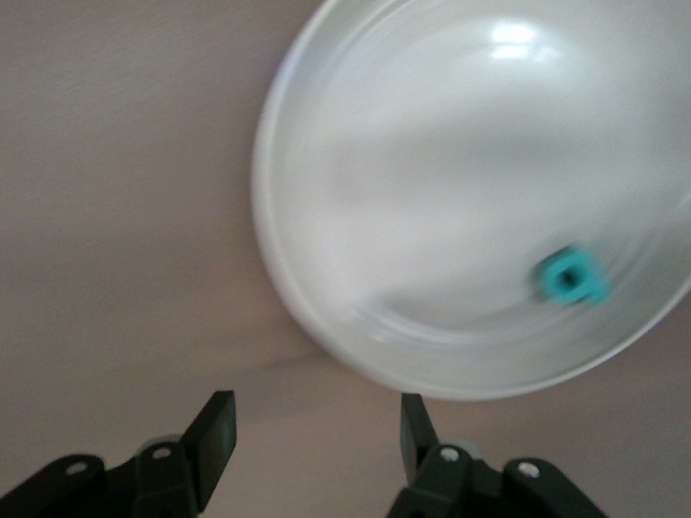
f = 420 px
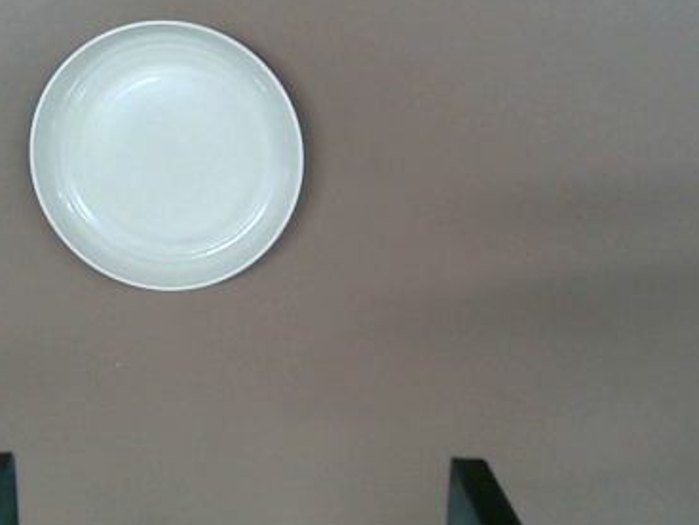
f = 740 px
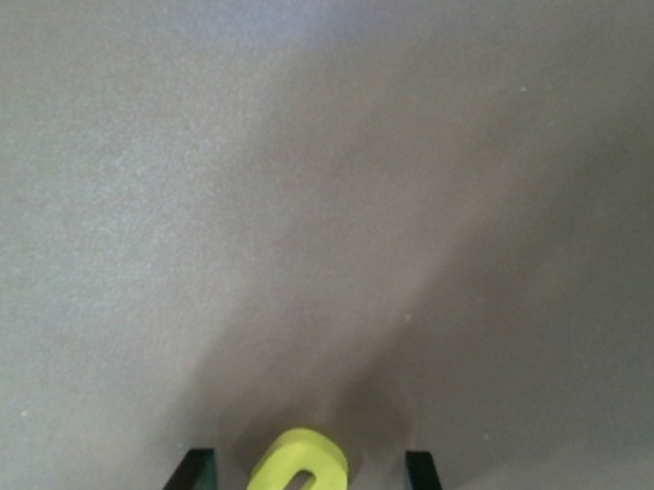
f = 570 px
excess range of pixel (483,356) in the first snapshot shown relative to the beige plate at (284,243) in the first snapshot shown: 0.03 m.
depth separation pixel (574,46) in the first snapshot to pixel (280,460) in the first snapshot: 0.08 m.
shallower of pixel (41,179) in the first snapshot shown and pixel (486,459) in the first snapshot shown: Pixel (41,179) in the first snapshot shown.
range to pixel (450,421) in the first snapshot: 0.24 m.
